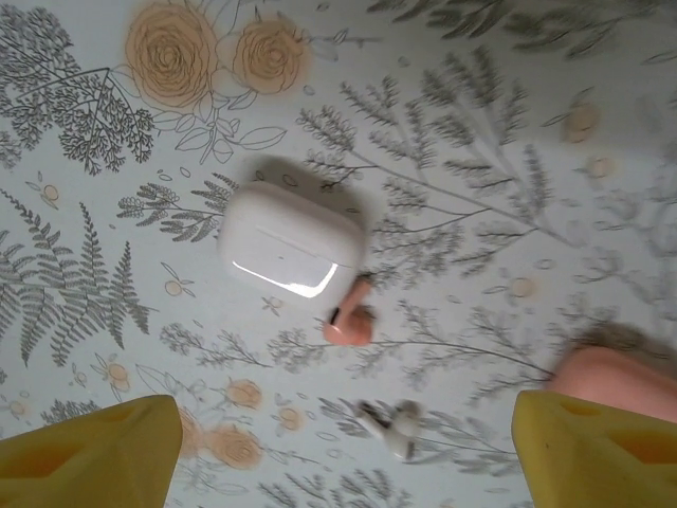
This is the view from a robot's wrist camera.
Horizontal move in the image needed to bring the coral earbud at (350, 316) to the coral case at (615, 370): right.
As viewed by the camera, the white earbud at (389, 429) sits, relative to the gripper fingers, on the right.
Moving the white case at (291, 246) over to the coral case at (615, 370) requires a horizontal shift in the frame to the right.
Vertical direction in the photo, the white earbud at (389, 429) to the coral earbud at (350, 316): up.
